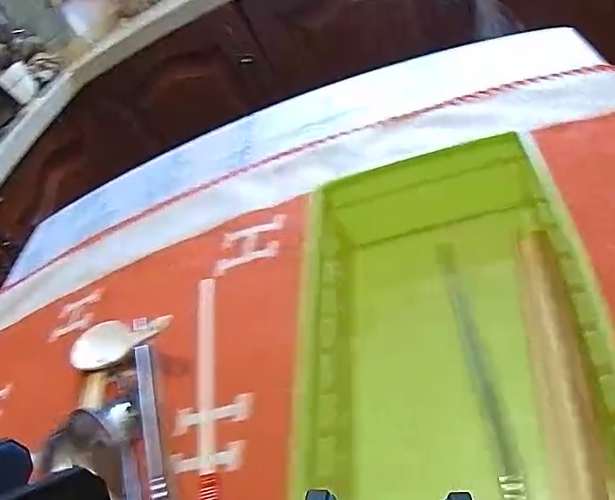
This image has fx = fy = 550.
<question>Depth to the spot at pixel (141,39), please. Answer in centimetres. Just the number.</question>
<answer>95.1</answer>
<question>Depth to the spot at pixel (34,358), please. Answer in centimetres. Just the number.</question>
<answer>42.3</answer>
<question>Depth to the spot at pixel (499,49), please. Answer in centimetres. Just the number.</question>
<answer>47.3</answer>
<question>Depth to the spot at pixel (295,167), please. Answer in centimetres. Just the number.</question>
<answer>43.6</answer>
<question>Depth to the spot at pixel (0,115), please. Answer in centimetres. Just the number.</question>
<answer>96.0</answer>
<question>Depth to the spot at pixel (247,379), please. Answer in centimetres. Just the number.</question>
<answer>28.7</answer>
